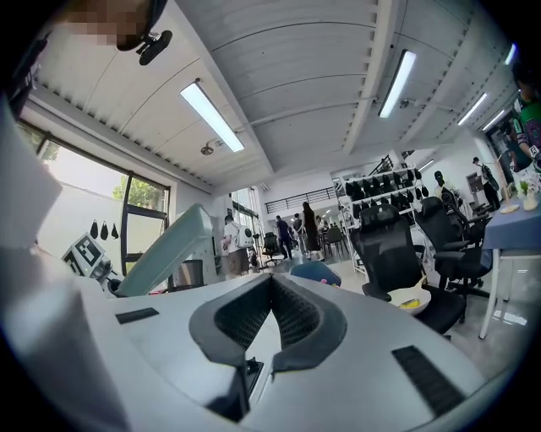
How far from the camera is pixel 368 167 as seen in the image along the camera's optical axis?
5.939 m

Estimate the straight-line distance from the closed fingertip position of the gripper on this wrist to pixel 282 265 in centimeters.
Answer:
399.1

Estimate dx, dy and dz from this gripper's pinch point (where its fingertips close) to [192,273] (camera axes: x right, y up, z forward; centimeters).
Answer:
(-102.2, -73.8, 129.9)

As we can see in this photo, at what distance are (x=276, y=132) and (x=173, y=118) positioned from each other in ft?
5.639

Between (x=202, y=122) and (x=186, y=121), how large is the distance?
249 mm

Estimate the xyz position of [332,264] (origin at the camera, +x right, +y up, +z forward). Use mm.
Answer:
(1475, -1260, 2811)

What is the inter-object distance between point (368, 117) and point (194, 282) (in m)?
4.055

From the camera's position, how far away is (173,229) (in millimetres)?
155

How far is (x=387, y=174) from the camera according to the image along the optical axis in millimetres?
2022

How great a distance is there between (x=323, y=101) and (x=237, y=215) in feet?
13.960

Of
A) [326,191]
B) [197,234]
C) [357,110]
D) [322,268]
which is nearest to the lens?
[197,234]

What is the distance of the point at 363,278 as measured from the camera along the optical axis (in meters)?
1.845

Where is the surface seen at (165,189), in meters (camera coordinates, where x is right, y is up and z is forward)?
(-2.483, 0.547, 2.447)

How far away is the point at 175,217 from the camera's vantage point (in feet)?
7.361

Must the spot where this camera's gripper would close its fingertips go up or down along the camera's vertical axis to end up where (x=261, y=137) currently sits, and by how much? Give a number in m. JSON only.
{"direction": "up", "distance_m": 1.479}

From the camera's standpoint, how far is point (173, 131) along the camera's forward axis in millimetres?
1540

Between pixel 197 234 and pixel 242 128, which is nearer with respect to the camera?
pixel 197 234

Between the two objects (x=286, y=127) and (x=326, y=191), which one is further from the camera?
(x=326, y=191)

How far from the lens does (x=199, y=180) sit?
3.092 metres

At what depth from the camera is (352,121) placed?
1.972 metres

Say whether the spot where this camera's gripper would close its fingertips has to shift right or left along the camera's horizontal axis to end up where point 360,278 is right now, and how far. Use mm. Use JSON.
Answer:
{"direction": "right", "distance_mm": 1618}

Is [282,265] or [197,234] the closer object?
[197,234]

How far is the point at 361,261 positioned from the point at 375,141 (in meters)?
2.992

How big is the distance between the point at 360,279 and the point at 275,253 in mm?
2913

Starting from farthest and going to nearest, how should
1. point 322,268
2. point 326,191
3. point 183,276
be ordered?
point 326,191 > point 183,276 > point 322,268

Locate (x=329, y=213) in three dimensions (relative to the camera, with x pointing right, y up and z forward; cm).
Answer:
(211.6, -0.8, 447.9)

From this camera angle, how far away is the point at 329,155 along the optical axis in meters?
2.949
